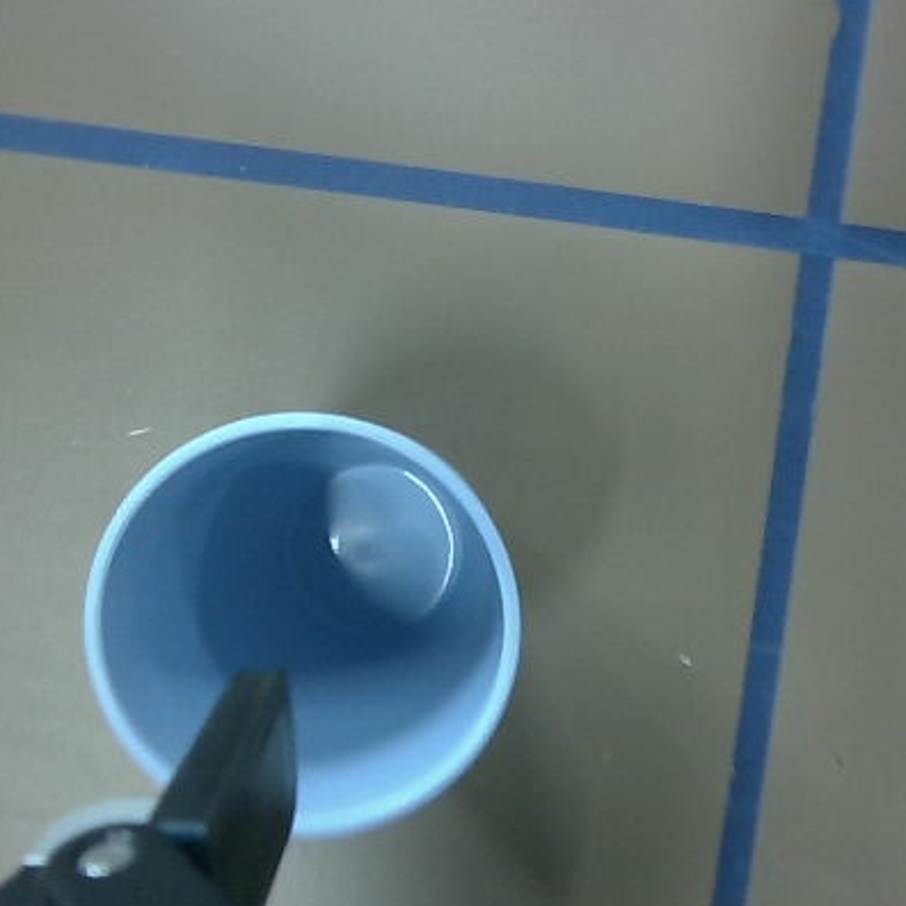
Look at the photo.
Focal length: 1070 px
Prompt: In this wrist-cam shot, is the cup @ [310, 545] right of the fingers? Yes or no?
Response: no

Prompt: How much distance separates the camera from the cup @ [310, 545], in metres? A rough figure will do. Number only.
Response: 0.29

